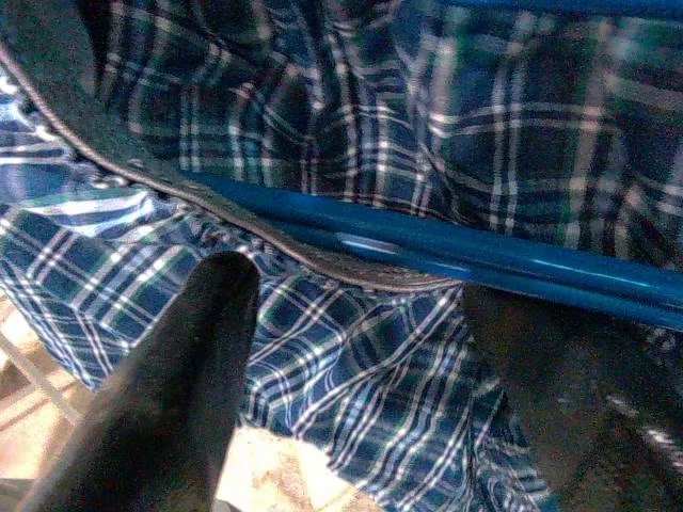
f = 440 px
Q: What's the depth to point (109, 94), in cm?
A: Maybe 11.5 centimeters.
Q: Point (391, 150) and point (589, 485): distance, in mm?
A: approx 79 millimeters
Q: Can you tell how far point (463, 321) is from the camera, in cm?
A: Roughly 10.6 centimeters from the viewpoint.
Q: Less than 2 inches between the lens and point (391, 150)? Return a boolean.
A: False
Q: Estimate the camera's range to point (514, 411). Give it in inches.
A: Estimated at 2.8 inches.
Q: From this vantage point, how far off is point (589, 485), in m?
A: Somewhere near 0.062 meters.
